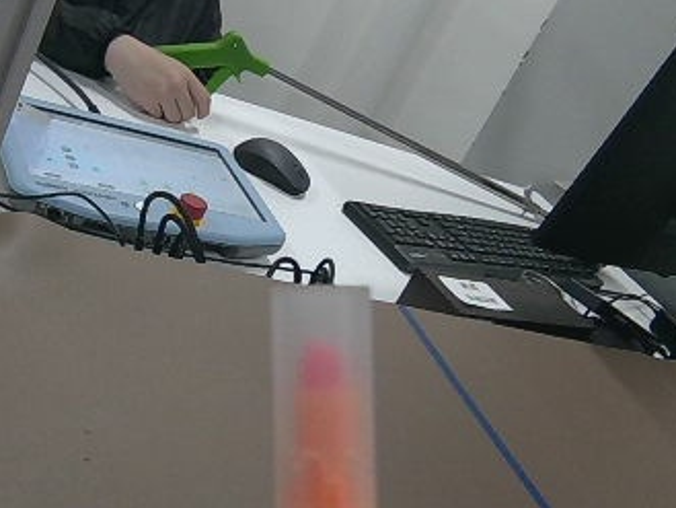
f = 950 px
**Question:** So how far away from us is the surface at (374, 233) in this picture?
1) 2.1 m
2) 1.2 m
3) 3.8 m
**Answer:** 2

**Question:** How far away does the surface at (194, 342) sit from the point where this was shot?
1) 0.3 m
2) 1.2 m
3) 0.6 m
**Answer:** 3

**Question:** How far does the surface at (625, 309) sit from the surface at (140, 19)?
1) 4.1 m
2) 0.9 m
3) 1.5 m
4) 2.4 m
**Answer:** 2

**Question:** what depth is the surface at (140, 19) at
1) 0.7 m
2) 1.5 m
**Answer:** 2

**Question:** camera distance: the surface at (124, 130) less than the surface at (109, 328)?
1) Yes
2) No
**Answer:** 2

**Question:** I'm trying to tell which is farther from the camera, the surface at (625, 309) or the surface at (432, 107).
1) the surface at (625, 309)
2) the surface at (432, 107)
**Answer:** 2

